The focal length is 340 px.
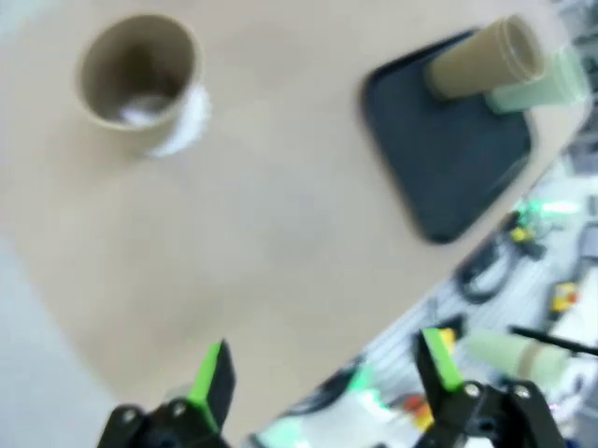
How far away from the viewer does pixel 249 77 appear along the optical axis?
14.12 inches

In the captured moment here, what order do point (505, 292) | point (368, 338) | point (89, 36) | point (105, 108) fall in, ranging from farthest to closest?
point (505, 292)
point (368, 338)
point (89, 36)
point (105, 108)

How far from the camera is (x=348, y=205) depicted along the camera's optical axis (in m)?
0.410

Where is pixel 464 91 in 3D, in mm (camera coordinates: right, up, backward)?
(227, 188, -399)

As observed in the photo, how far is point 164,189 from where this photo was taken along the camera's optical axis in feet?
1.109

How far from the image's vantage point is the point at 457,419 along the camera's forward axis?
0.249 ft

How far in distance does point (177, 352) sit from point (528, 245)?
791mm

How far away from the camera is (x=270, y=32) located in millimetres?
362

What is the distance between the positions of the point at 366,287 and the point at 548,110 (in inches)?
22.47

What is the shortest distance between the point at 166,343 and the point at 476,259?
2.093 ft

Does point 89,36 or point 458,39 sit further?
point 458,39

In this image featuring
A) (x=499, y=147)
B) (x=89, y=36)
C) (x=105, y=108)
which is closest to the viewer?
(x=105, y=108)

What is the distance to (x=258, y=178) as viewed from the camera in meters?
0.371

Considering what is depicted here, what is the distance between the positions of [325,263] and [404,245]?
117mm

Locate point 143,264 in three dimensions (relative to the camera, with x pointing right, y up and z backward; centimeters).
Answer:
(-16.2, -3.7, -33.4)

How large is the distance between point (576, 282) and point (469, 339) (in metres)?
0.580

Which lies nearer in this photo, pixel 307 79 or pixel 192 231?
pixel 192 231

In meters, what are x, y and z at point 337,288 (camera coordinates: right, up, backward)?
(0.049, -0.073, -0.413)

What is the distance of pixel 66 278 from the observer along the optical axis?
0.997 ft

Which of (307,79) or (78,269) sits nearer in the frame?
(78,269)

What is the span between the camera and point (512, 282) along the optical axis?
75.7 centimetres

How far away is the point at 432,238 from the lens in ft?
1.461

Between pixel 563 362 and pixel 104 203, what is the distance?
79.9cm
